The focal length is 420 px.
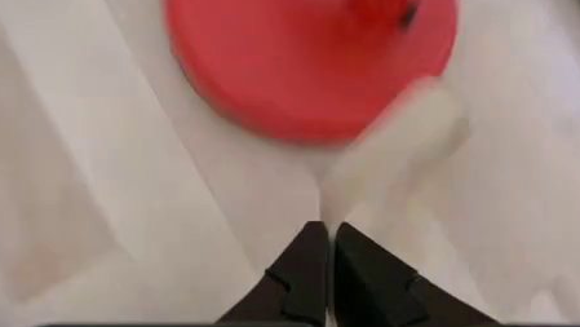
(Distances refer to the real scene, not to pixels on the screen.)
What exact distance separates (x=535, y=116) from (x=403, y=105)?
0.096m

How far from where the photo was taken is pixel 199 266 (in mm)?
189

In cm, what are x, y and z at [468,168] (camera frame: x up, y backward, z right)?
(-0.3, -22.3, 9.5)

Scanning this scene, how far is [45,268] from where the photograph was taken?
0.177 m

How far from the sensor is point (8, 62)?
0.187 meters

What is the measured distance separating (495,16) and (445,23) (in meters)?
0.061

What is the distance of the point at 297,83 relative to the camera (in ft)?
0.601

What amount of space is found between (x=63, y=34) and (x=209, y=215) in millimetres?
109

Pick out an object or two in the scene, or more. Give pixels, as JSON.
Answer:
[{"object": "blurred pale strip", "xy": [399, 144]}]

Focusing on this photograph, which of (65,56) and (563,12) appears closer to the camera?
(65,56)

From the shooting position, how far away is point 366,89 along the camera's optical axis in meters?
0.189

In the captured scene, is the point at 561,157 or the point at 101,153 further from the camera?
the point at 561,157

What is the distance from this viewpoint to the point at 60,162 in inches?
7.27

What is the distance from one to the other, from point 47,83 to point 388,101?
0.156 meters

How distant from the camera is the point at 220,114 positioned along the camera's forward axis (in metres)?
0.201

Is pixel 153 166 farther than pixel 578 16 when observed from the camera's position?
No

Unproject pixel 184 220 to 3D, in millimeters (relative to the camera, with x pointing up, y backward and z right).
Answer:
(-26, -191, -49)

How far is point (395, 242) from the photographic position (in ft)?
0.684
